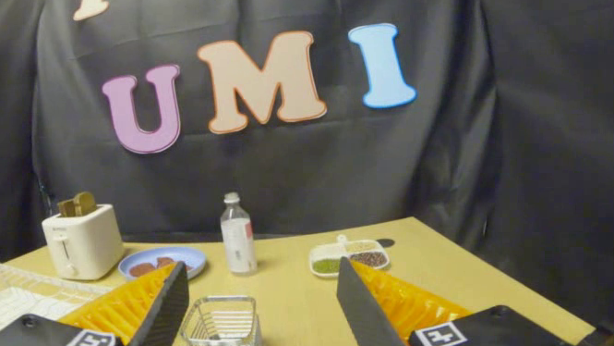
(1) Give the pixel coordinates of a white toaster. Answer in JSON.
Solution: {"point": [82, 241]}
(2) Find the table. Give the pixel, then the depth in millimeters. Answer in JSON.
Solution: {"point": [305, 321], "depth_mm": 410}
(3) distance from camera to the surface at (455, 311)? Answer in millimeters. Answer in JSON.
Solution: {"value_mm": 92}
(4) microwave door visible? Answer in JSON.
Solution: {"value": false}
